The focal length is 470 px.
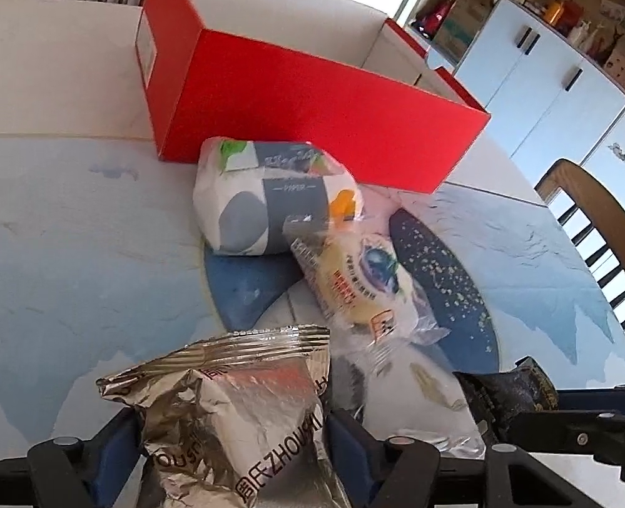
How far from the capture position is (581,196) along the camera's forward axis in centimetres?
90.2

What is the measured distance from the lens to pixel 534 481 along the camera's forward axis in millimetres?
80

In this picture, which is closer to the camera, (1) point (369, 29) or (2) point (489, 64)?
(1) point (369, 29)

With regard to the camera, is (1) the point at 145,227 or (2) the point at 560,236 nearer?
(1) the point at 145,227

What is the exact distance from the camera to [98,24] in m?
0.449

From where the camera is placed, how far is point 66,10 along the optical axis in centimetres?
45.0

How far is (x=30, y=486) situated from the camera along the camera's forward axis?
0.241 ft

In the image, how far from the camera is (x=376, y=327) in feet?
0.871

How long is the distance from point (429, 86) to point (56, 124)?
1.204 ft

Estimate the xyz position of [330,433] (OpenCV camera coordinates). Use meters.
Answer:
(0.006, 0.052, 0.131)

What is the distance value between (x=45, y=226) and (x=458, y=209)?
1.308 ft

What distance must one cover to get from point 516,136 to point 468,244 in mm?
2221

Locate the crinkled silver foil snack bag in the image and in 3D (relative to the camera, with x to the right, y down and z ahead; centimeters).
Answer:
[239,427], at (-2.0, 4.9, 12.4)

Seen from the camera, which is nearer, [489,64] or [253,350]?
[253,350]

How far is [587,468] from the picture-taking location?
325 millimetres

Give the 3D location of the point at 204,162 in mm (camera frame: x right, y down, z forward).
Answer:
(-70, -61, 300)

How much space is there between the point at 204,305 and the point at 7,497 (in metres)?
0.190

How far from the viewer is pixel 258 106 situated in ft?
1.045
